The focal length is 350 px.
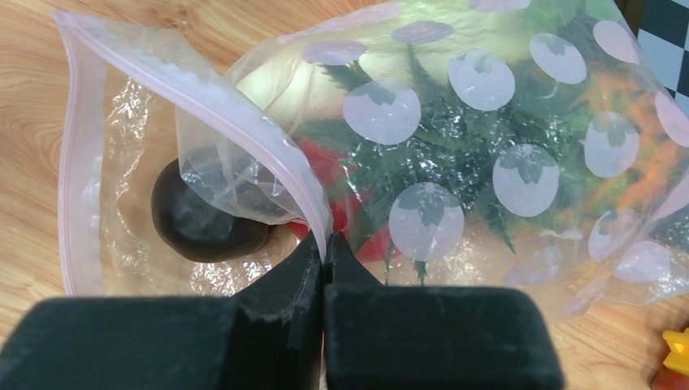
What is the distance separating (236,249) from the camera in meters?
0.171

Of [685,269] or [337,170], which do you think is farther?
[685,269]

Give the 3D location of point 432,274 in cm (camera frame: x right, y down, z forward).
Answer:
(3.5, 3.1, 13.3)

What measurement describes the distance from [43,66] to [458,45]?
0.795 ft

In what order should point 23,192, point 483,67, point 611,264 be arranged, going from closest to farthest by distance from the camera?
point 483,67 < point 611,264 < point 23,192

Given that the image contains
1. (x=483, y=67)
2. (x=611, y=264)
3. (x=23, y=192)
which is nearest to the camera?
(x=483, y=67)

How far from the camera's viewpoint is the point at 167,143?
0.680ft

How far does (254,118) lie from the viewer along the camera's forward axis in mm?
112

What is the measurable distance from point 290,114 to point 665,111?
16.0cm

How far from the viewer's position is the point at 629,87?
148 millimetres

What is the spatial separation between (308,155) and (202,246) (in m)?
0.074

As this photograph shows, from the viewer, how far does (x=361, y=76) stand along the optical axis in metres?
0.135

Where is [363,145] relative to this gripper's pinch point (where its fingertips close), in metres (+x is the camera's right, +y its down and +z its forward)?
(0.014, -0.035, -0.023)

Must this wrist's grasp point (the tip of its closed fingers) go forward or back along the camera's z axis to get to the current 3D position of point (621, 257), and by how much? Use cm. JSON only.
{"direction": "forward", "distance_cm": 1.9}

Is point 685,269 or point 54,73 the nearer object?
point 685,269

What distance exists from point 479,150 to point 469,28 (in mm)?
63

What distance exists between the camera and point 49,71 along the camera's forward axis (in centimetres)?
21.2

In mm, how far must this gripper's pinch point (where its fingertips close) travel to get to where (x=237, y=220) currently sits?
45

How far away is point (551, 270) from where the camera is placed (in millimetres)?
145

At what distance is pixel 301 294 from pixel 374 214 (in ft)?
0.175

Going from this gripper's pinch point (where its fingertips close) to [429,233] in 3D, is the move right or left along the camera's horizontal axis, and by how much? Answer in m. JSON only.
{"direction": "right", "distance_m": 0.038}

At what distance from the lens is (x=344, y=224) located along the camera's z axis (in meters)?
0.130

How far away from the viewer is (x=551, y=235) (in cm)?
13.7

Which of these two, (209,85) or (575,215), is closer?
(209,85)

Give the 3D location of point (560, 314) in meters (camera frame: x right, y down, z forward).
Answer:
(0.113, 0.062, 0.177)

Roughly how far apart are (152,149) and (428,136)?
0.164m

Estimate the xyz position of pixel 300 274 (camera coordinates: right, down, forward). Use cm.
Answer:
(-1.1, 2.2, 9.5)
